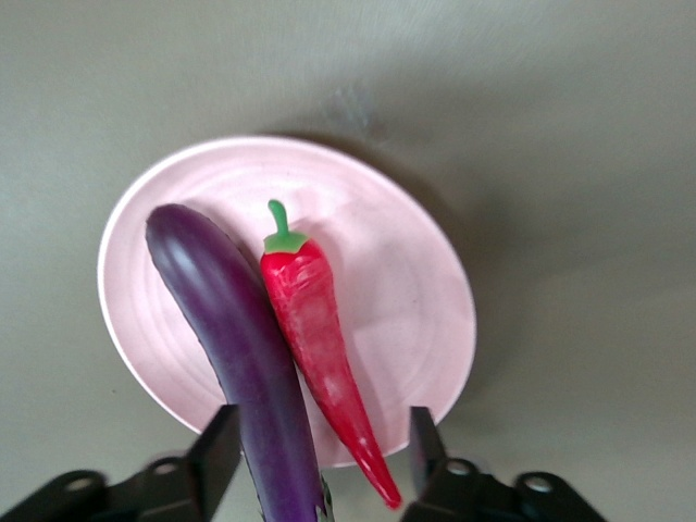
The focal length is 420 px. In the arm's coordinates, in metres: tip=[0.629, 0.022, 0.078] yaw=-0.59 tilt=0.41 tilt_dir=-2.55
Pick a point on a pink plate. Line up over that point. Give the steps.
Pink plate: pixel (412, 283)
Going straight down, the gripper lands at: (348, 338)
Offset right in the image ≈ 0.032 m
Offset up in the image ≈ 0.025 m
Image right, in the arm's axes = (cos(yaw), sin(yaw)) = (cos(-0.59), sin(-0.59)) = (0.831, -0.556)
Image up, in the arm's axes = (-sin(yaw), cos(yaw)) = (0.556, 0.831)
Move = offset right × image right + offset up × image up = 0.032 × (0.831, -0.556) + 0.025 × (0.556, 0.831) = (0.040, 0.003) m
New position = tip + move = (0.629, 0.022) + (0.040, 0.003) = (0.669, 0.025) m
Distance to move = √(0.040² + 0.003²) = 0.040 m
Already lined up (within 0.02 m)? 0.040 ≥ 0.02, so no
